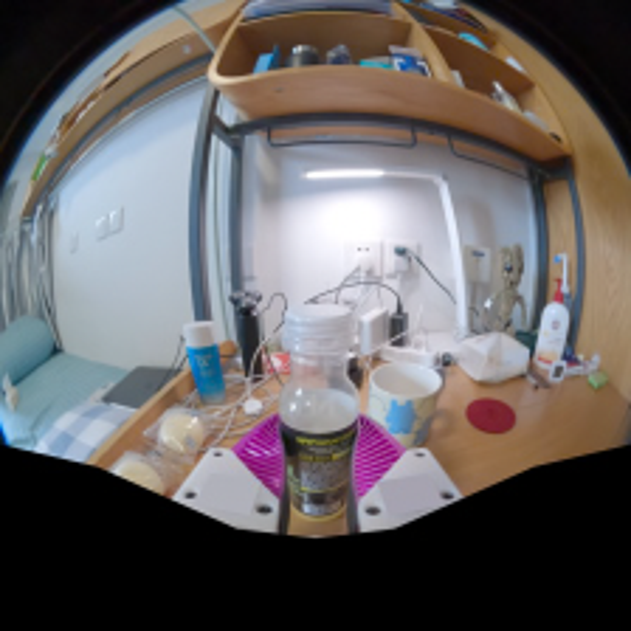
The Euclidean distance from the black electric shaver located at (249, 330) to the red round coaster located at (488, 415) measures 41 cm.
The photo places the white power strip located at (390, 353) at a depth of 48 cm.
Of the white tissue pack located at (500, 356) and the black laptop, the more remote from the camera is the black laptop.
